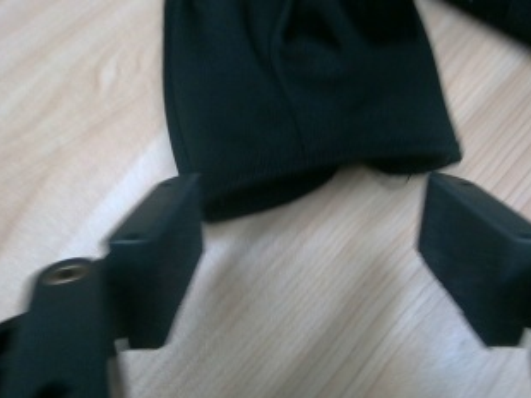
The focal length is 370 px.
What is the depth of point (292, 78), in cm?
13.3
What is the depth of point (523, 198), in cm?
12.6
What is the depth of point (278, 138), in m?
0.12
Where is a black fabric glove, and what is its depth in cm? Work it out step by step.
Pixel: (304, 90)
Edge pixels: (168, 116), (430, 54)
Size in pixels = sqrt((430 - 168)^2 + (116 - 54)^2) = 269 px
Real size ≈ 10.1 cm
Depth = focal length * real size / size in pixels = 370 * 10.1 / 269 = 13.9 cm
